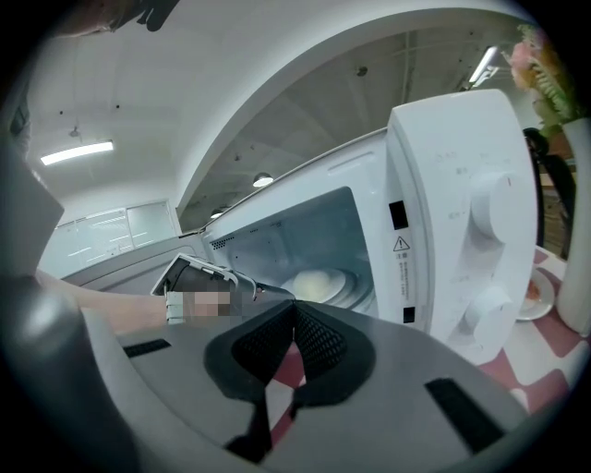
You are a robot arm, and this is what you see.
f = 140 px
Is the distance from the camera to the spot at (241, 272) greater than the distance to the spot at (359, 147)?
Options: Yes | No
=> Yes
Is the distance from the camera to the spot at (212, 208) greater than the distance to the spot at (290, 148)?
Options: Yes | No
=> Yes
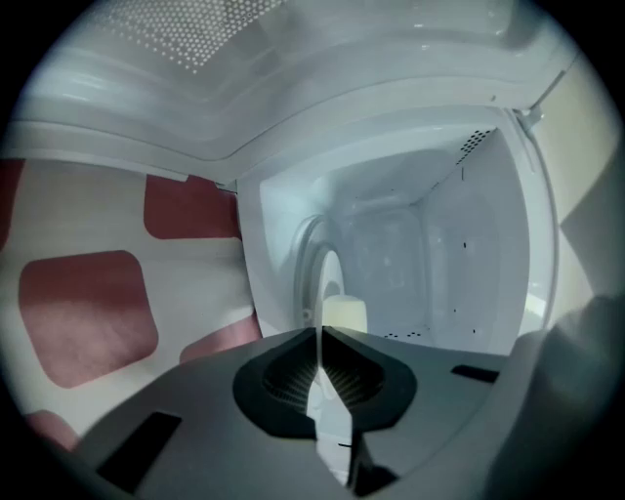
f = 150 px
Is the distance from the camera to the spot at (248, 290) greater than the distance to the spot at (316, 189)?
Options: No | Yes
=> No
Is the distance from the camera to the spot at (299, 145) greater than the distance to the spot at (442, 287)?
Options: Yes | No
=> No
